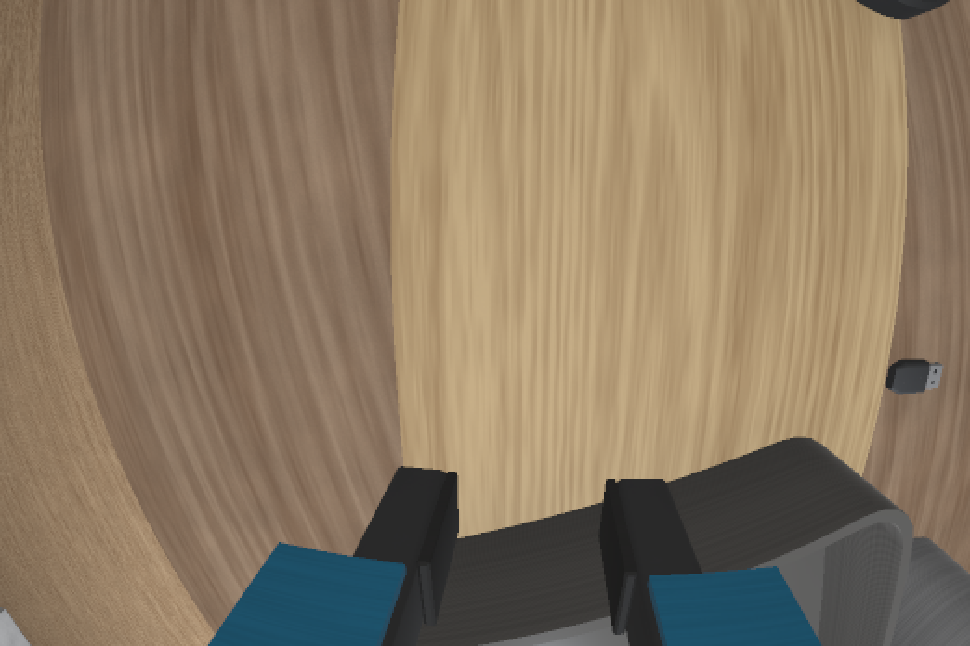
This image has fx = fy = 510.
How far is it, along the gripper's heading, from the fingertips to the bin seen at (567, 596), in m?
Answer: About 0.038 m
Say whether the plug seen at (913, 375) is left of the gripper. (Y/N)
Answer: N
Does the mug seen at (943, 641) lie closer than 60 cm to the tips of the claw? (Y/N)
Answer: Y
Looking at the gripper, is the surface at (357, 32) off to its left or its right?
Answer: Left
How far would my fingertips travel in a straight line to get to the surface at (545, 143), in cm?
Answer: About 11.9 cm
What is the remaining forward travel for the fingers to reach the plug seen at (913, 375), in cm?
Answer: About 9.2 cm
